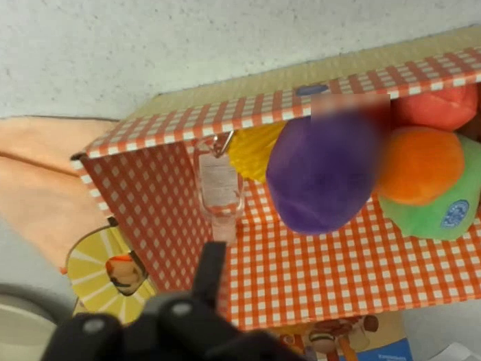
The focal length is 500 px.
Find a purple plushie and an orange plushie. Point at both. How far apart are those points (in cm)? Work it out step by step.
Purple plushie: at (322, 172), depth ≈ 27.1 cm
Orange plushie: at (422, 160), depth ≈ 29.2 cm
Difference across the image ≈ 6.1 cm
Depth difference = 29.2 − 27.1 = 2.1 cm
Straight-line distance = √(difference across the image² + depth difference²) = √(6.1² + 2.1²) = 6.5 cm
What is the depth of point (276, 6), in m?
0.32
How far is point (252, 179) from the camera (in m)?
0.40
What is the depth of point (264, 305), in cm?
38.3
